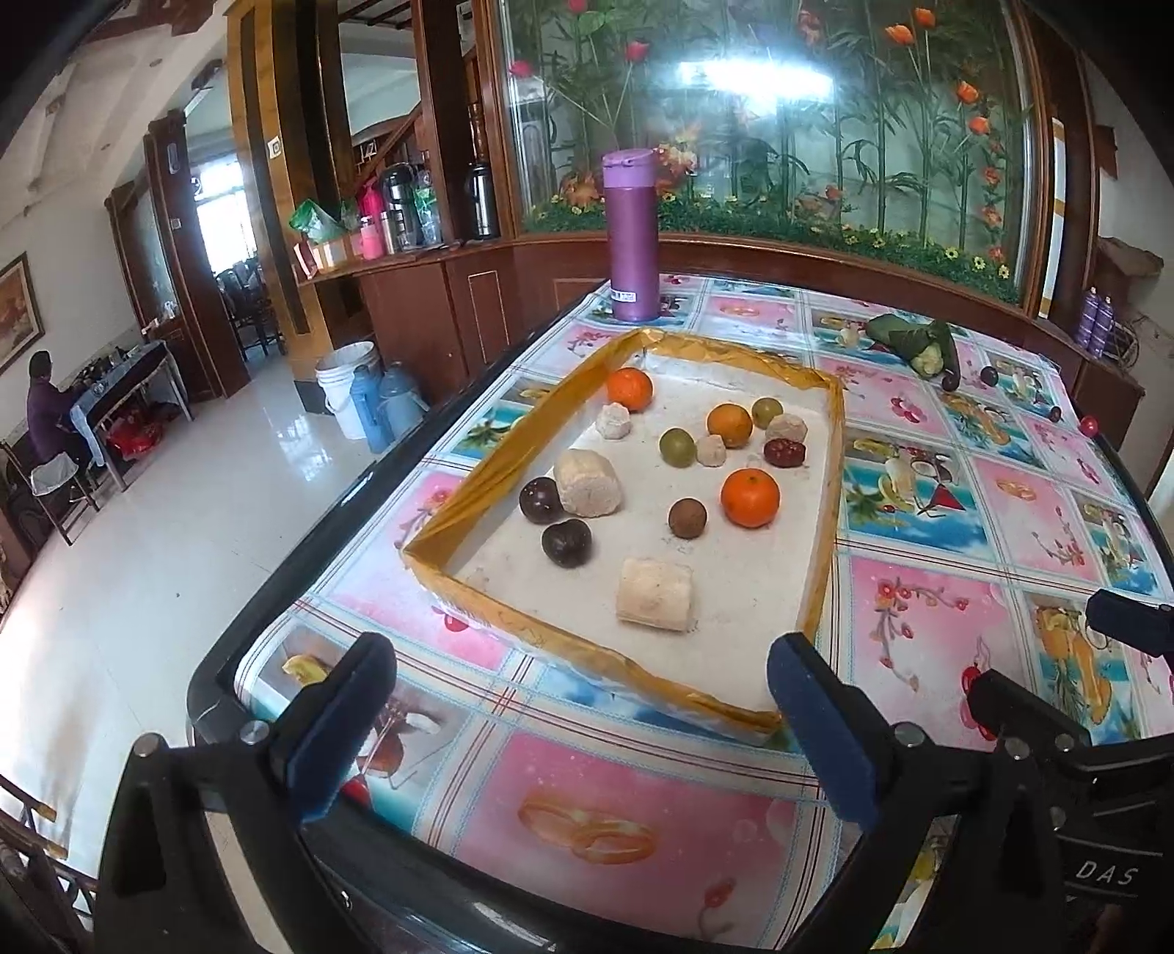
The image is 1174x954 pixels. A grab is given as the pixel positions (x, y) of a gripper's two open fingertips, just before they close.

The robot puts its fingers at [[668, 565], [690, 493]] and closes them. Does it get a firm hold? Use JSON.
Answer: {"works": true}

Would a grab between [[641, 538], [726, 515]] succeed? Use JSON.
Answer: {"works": false, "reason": "blocked"}

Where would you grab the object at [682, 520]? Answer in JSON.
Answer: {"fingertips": [[661, 517], [713, 536]]}

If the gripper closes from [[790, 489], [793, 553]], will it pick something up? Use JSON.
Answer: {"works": false, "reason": "slips"}

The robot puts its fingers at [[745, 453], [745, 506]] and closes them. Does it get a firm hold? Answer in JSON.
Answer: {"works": false, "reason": "finger_hits_object"}

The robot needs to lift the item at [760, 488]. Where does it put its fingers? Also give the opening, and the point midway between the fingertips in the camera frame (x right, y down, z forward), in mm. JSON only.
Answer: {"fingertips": [[718, 482], [777, 545]], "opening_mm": 62, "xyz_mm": [100, 4, 258]}

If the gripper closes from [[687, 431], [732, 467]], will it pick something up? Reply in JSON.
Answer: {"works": true}

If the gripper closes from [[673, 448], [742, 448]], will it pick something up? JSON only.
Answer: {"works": false, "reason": "too_narrow"}

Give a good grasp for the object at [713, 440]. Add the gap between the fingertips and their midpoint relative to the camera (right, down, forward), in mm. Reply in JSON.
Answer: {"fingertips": [[693, 431], [737, 463]], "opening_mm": 49, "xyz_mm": [96, -42, 309]}

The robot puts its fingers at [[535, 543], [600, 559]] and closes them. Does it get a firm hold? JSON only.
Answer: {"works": true}

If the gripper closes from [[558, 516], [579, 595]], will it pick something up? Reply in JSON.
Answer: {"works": false, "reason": "blocked"}

